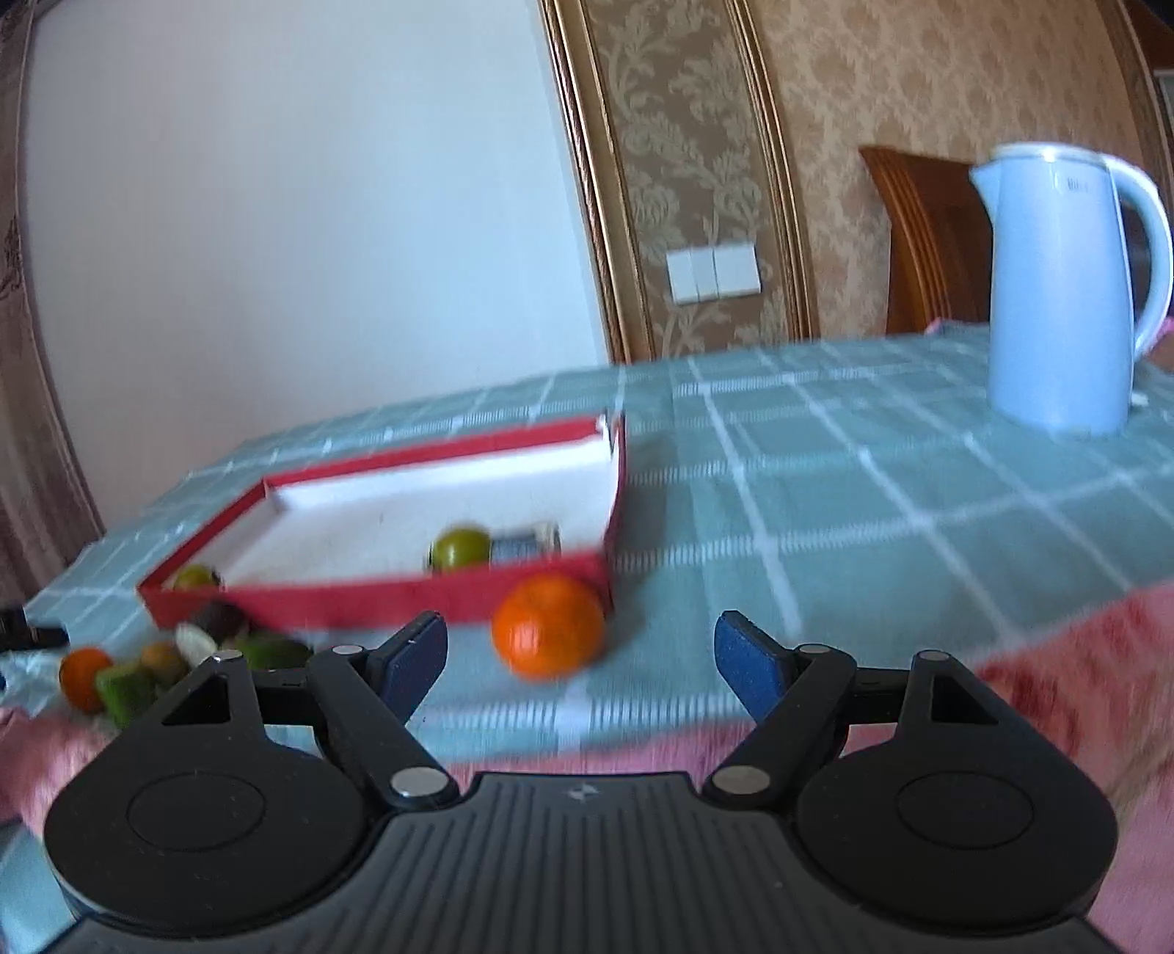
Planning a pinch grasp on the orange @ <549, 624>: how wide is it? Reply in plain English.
0.046 m
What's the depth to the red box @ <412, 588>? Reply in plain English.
Close to 0.242 m.
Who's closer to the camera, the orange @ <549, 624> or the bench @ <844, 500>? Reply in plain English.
The orange is closer.
